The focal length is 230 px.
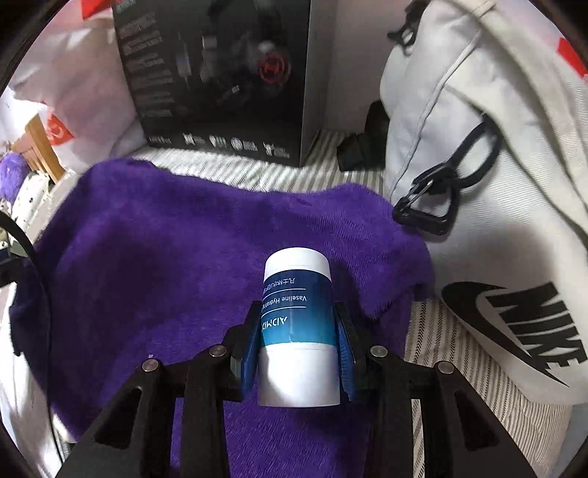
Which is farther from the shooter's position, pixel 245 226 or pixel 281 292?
pixel 245 226

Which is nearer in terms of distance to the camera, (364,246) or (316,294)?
(316,294)

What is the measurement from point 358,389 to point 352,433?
0.222 feet

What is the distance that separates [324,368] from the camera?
0.265ft

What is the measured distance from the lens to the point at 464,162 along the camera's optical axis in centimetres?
7.3

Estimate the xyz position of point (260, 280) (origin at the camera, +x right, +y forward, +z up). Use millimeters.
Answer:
(-22, 142, -26)

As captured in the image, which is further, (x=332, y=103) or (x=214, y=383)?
(x=332, y=103)

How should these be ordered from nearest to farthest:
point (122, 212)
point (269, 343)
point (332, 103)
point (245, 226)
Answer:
point (269, 343) → point (245, 226) → point (122, 212) → point (332, 103)

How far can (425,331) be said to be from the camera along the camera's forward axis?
12.9 centimetres

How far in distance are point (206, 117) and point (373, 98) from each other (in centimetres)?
17.8

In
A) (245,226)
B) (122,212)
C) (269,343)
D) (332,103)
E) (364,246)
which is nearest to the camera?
(269,343)

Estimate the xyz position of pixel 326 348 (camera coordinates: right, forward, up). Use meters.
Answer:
(0.014, 0.086, -0.045)

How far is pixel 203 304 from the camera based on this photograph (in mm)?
133

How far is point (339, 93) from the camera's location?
0.218 m

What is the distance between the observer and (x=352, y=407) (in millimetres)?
99

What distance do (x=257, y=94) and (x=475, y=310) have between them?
0.220 meters

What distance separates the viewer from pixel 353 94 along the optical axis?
0.213 metres

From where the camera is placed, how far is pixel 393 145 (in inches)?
4.71

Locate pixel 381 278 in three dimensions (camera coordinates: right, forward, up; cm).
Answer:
(4.9, 12.0, -2.2)

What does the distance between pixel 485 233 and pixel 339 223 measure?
0.082 m

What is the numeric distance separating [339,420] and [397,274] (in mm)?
90

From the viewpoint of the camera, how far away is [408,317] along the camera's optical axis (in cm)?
10.1

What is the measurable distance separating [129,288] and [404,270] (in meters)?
0.186
